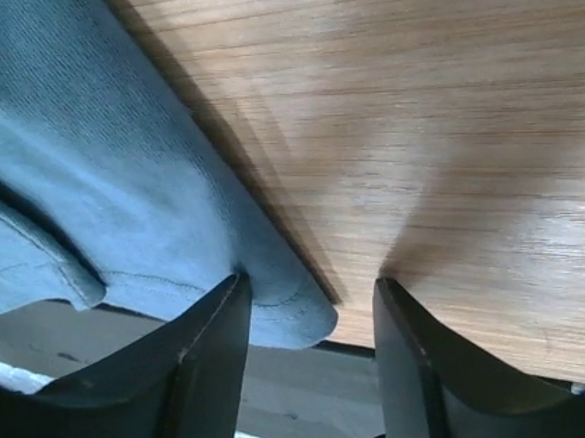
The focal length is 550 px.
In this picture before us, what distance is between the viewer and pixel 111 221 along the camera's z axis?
0.528 ft

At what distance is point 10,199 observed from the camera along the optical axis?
0.565 ft

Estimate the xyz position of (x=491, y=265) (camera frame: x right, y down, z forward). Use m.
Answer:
(0.048, 0.011, 0.128)

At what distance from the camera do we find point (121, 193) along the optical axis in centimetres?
14.0

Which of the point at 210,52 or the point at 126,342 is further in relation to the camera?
the point at 126,342

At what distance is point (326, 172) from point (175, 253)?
0.06 m

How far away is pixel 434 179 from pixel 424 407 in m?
0.06

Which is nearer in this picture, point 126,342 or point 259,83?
point 259,83

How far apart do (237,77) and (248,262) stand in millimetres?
51

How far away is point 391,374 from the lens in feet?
0.35

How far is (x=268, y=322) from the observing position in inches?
6.42

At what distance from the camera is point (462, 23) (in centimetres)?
8.5

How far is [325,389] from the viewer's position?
0.21m

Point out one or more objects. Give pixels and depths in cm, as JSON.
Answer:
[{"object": "slate blue-grey t-shirt", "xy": [51, 160], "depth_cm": 14.0}, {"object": "wooden table", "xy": [498, 91], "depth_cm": 9.2}]

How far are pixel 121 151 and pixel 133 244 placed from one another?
50 millimetres

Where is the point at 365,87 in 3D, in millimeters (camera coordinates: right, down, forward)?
(14, -25, 103)

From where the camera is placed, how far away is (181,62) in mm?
117

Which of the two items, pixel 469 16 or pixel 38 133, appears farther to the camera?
pixel 38 133
